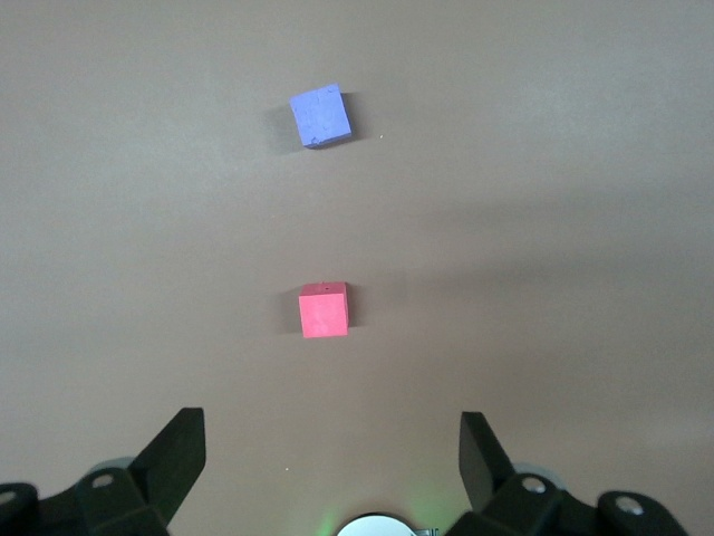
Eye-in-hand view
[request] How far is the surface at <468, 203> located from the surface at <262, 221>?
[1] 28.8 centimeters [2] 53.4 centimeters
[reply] [1] 28.8 centimeters
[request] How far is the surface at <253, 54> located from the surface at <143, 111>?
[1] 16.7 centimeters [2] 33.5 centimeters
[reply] [1] 16.7 centimeters
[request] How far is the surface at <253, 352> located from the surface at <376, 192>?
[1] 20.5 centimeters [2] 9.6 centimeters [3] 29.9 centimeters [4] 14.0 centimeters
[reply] [3] 29.9 centimeters
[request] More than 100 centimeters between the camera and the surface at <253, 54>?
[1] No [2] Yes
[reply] [1] No
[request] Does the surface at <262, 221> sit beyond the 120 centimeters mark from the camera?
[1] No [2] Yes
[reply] [1] No
